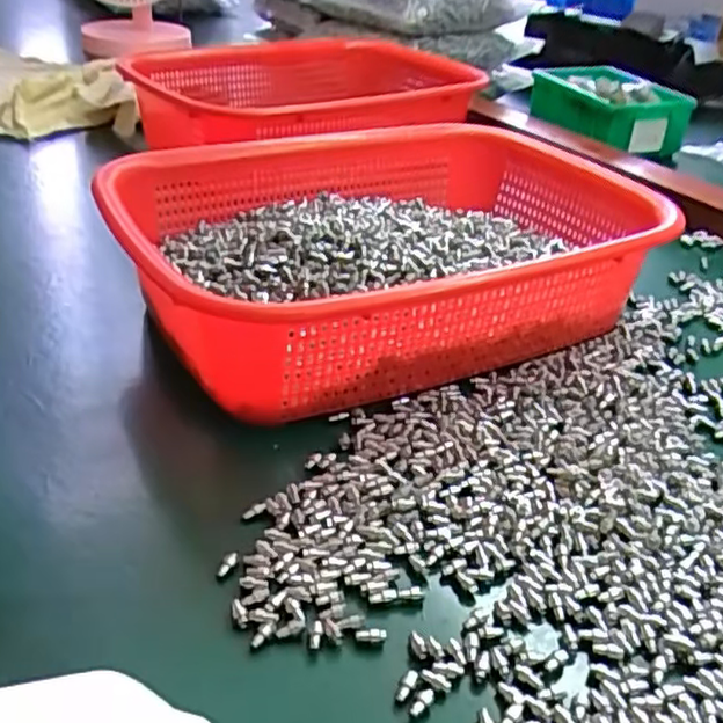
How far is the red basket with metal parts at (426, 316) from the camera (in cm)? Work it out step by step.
Edge pixels: (140, 282), (684, 230)
Physical size ≈ 30.5 cm
Size in the image = √((684 − 140)² + (282 − 230)²) = 546 px
Focal length ≈ 770 px
Distance = focal length × physical size / size in the image = 770 × 30.5 / 546 = 43.0 cm
